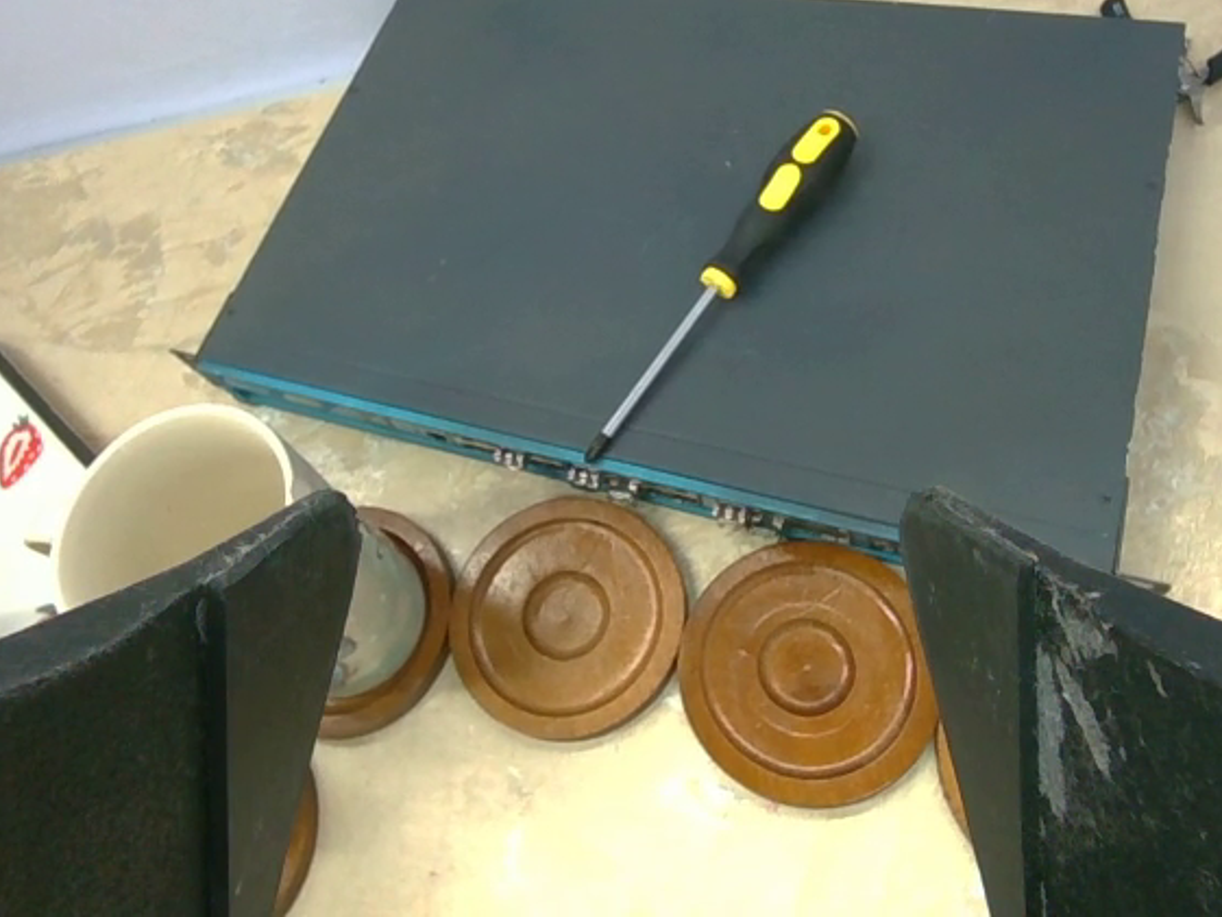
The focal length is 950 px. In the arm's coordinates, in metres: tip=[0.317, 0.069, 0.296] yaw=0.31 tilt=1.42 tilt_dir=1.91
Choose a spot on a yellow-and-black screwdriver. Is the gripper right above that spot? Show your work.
Yellow-and-black screwdriver: at (809, 164)
Where the gripper would land: (791, 776)
Error right in the image ≈ 0.037 m
Error up in the image ≈ 0.251 m
Image right, in the arm's axes = (cos(yaw), sin(yaw)) = (cos(0.31), sin(0.31)) = (0.952, 0.305)
Image up, in the arm's axes = (-sin(yaw), cos(yaw)) = (-0.305, 0.952)
Move = error right * image right + error up * image up = 0.037 * (0.952, 0.305) + 0.251 * (-0.305, 0.952) = (-0.041, 0.250) m
Goal = tip + move = (0.317, 0.069) + (-0.041, 0.250) = (0.276, 0.319) m
Distance to move = sqrt((-0.041)^2 + 0.250^2) = 0.253 m
Lined up (within 0.02 m)? 0.253 >= 0.02, so no
